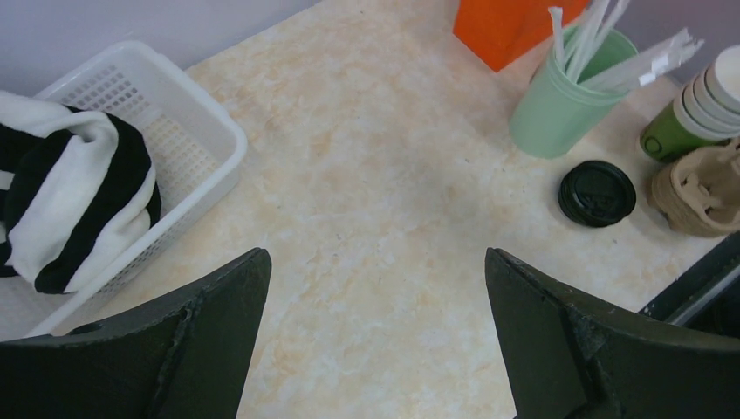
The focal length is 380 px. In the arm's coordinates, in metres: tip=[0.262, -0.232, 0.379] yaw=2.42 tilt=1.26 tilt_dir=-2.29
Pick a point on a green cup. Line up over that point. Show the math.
Green cup: at (561, 108)
Where the gripper would land: (378, 332)
Error right in the picture ≈ 0.231 m
Error up in the picture ≈ 0.259 m
Picture right, in the arm's axes = (cos(yaw), sin(yaw)) = (cos(2.42), sin(2.42)) = (-0.751, 0.661)
Picture up, in the arm's axes = (-sin(yaw), cos(yaw)) = (-0.661, -0.751)
Move = error right × picture right + error up × picture up = 0.231 × (-0.751, 0.661) + 0.259 × (-0.661, -0.751) = (-0.345, -0.042) m
New position = tip + move = (0.262, -0.232) + (-0.345, -0.042) = (-0.083, -0.274) m
Length of the move = √((-0.345)² + (-0.042)²) = 0.348 m
Lined up before moving (within 0.02 m)? 0.348 ≥ 0.02, so no
